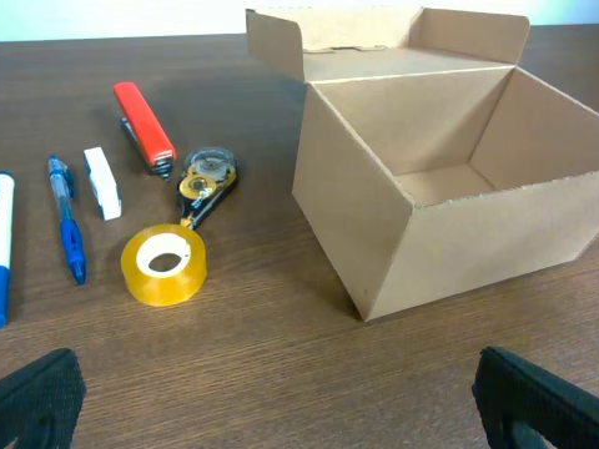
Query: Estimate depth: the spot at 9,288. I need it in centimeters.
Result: Close to 25.0cm.
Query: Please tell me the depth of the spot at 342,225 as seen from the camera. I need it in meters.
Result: 0.268m.
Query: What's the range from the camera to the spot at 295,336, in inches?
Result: It's 10.0in away.
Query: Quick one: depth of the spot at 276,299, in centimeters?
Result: Its depth is about 27.1cm.
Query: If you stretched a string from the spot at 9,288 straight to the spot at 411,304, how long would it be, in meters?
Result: Just about 0.261m.
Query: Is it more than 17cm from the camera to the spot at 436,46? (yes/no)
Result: Yes
